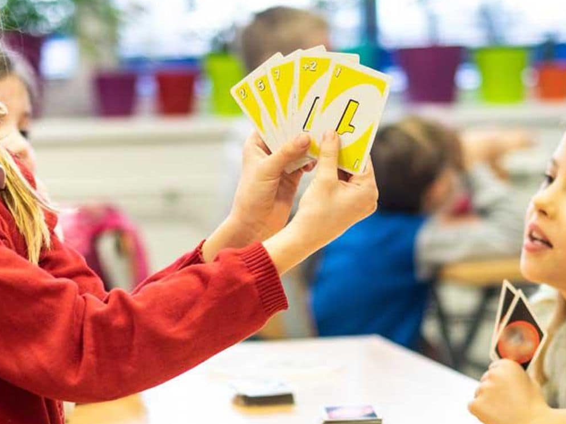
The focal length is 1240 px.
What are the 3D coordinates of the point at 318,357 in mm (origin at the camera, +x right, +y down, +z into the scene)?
(69, 287, 2445)

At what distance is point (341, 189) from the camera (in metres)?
1.42

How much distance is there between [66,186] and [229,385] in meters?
2.85

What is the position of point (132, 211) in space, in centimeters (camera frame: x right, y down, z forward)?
(-61, 0, 499)

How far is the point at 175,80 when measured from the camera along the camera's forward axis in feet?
16.9

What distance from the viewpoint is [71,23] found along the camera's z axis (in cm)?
512

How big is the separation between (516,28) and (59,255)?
171 inches

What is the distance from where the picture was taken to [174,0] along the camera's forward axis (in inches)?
208

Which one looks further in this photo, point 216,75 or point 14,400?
point 216,75

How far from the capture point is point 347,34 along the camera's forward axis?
5.54 meters

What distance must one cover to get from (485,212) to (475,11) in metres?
1.35

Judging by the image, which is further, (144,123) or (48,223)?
(144,123)

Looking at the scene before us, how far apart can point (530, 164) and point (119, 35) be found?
182 cm

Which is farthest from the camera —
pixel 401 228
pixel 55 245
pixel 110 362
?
pixel 401 228

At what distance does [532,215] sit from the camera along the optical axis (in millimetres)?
1927

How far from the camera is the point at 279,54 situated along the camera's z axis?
156 centimetres

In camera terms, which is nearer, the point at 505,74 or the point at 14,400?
the point at 14,400

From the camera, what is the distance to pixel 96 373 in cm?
129

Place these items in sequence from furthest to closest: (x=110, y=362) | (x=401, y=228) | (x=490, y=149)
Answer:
1. (x=490, y=149)
2. (x=401, y=228)
3. (x=110, y=362)

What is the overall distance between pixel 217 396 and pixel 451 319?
3.41 meters

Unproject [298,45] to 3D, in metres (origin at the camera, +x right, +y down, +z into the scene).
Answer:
(0.05, -0.56, 4.15)

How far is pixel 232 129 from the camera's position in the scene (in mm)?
5014
